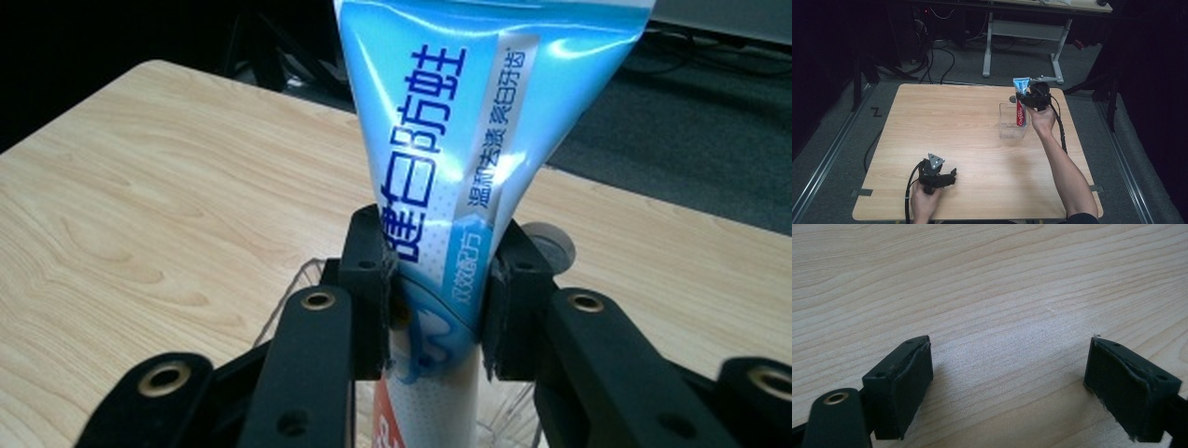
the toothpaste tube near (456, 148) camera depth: 8 centimetres
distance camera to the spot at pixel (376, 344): 8 centimetres
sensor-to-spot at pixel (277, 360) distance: 6 centimetres
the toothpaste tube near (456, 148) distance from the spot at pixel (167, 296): 31 centimetres
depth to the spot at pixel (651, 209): 32 centimetres
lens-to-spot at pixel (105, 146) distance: 43 centimetres
